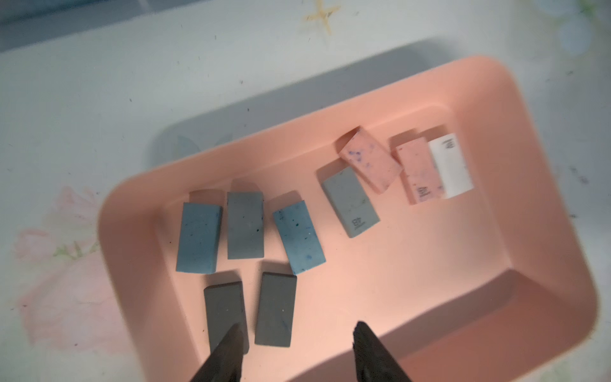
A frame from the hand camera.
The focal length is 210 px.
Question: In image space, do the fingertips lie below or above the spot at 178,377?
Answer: Above

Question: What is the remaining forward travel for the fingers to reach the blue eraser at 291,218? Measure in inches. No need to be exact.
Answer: 3 in

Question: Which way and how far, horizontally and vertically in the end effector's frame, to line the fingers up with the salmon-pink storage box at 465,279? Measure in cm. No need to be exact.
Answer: Right 14 cm and down 4 cm

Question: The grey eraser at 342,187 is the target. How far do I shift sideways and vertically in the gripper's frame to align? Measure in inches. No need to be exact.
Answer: Right 1 in and up 1 in

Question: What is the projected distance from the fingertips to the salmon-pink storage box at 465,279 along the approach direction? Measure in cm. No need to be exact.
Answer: 7 cm

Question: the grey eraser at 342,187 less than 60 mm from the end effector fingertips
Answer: Nope

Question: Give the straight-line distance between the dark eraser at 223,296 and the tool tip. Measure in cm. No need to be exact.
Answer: 7 cm

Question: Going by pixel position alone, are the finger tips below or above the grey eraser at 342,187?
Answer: Below

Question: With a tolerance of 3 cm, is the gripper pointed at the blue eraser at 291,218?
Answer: Yep

